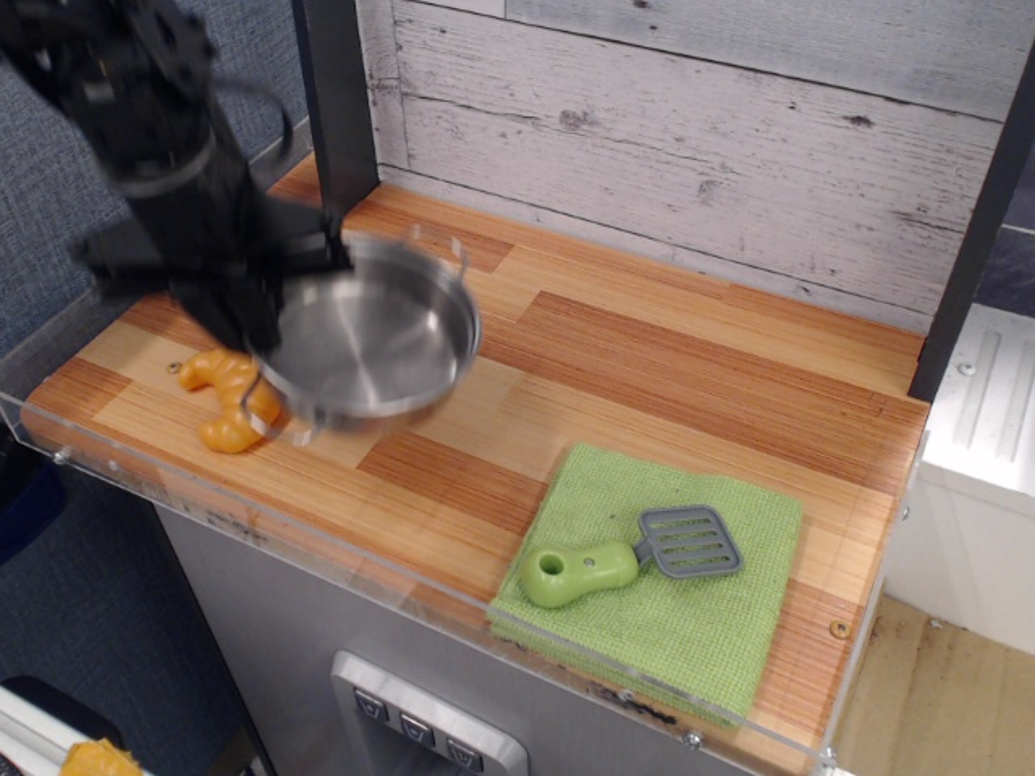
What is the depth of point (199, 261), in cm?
36.2
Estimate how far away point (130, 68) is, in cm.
29.9
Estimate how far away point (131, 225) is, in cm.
37.4
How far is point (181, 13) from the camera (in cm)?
31.0
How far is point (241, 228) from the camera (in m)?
0.367
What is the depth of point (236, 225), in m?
0.364
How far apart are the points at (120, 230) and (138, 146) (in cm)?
6.6
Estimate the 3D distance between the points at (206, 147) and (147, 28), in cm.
5.0
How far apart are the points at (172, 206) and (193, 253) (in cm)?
2.5
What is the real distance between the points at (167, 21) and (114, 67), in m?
0.021
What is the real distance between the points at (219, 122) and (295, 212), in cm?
4.1
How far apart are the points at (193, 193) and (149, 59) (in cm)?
4.9
